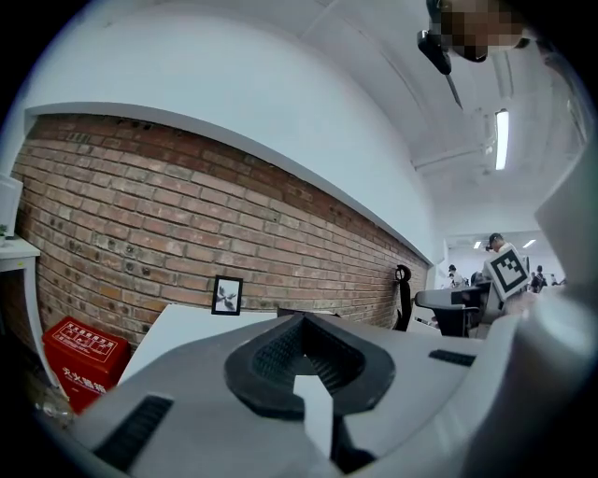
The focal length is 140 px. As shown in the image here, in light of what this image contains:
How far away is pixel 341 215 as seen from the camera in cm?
91.2

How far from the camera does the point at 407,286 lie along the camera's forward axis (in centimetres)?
106.5

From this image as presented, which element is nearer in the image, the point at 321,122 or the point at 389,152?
the point at 321,122

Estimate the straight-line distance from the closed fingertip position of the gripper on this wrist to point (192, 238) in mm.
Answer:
559

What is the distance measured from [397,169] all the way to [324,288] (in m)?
1.494

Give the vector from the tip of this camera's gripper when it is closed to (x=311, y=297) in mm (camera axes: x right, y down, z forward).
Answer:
(54, 265, 641)

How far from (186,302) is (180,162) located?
0.570 meters

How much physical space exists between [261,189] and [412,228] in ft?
5.567

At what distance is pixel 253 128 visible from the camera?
467 millimetres

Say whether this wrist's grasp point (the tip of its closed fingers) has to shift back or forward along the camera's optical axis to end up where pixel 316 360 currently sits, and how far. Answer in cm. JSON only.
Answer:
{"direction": "back", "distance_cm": 2.6}

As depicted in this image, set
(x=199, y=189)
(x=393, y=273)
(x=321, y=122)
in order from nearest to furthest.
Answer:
1. (x=199, y=189)
2. (x=321, y=122)
3. (x=393, y=273)

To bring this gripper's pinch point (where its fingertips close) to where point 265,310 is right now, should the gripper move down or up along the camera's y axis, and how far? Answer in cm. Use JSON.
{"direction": "down", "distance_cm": 27.4}

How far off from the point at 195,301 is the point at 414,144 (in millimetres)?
3208

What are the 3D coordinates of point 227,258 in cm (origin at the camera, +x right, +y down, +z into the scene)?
(-29.9, 7.3, 53.8)

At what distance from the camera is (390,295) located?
4.239ft

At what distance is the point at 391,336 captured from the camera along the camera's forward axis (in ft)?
0.207

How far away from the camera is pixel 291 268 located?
695 millimetres

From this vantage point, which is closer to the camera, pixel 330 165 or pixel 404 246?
pixel 330 165

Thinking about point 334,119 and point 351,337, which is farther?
point 334,119

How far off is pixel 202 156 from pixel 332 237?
0.802 metres

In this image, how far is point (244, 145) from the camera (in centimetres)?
49.8

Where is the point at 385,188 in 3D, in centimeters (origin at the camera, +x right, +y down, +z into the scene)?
(71.0, -43.9, 103.7)

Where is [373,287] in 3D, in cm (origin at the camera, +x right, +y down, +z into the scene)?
(62.4, 40.2, 110.0)

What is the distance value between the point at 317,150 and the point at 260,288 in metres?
0.723

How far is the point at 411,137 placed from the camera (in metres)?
1.597

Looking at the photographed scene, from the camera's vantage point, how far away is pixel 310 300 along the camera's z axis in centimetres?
74.6

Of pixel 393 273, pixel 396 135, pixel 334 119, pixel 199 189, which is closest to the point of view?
pixel 199 189
